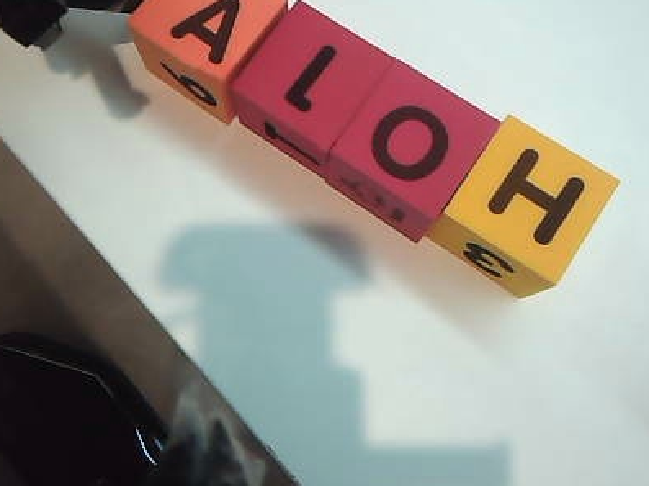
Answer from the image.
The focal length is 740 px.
Is the gripper going to be short of the yellow block at pixel (528, 202) even after moving 10 centimetres in the direction it points? Write 1 for yes and 0 for no. -> 1
Is the gripper going to be short of the orange cube at pixel (208, 13) even after moving 9.8 centimetres in the direction it points? Write 1 for yes and 0 for no. -> 1
aim check on the orange cube at pixel (208, 13), tolerance 2 centimetres
Write 1 for yes and 0 for no. -> 0
